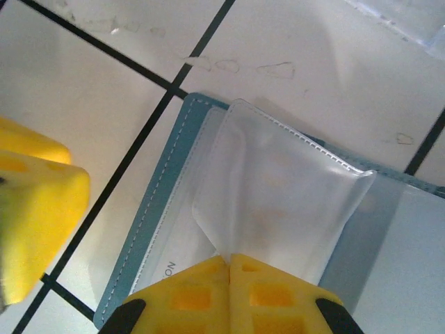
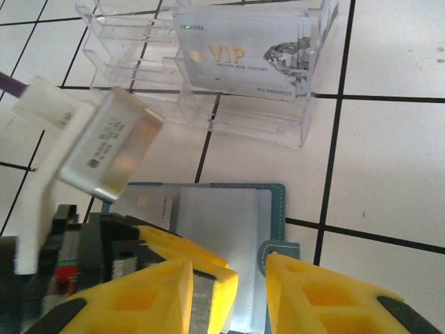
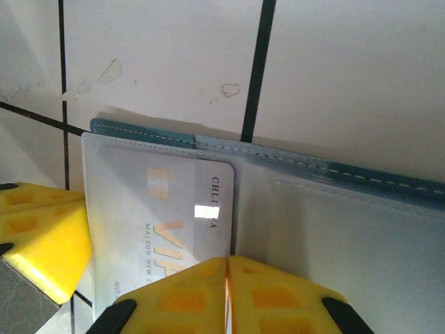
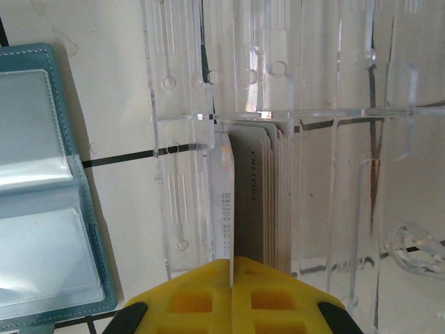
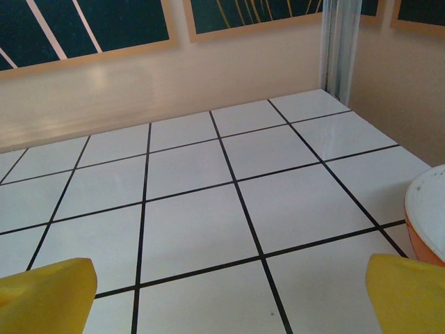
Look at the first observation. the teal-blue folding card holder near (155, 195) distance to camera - 11.3 centimetres
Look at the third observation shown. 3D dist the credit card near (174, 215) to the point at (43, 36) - 11.2 centimetres
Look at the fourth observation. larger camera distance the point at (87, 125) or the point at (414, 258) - the point at (414, 258)
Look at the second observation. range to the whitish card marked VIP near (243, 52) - 18.0 centimetres
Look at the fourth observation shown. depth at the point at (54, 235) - 15.5 centimetres
